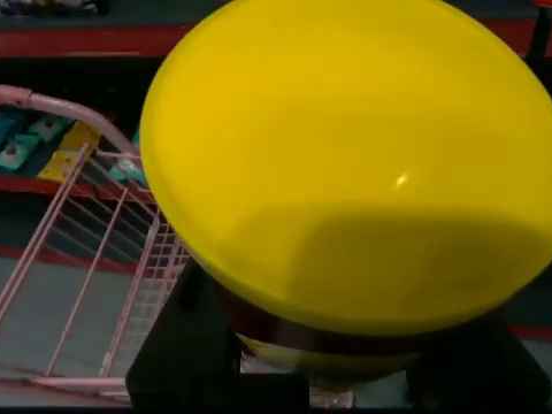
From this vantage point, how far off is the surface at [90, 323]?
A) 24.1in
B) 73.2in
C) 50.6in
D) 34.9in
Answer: C) 50.6in
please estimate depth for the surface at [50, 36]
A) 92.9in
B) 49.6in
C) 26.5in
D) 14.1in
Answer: C) 26.5in
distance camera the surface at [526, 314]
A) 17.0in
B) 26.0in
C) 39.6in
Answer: C) 39.6in
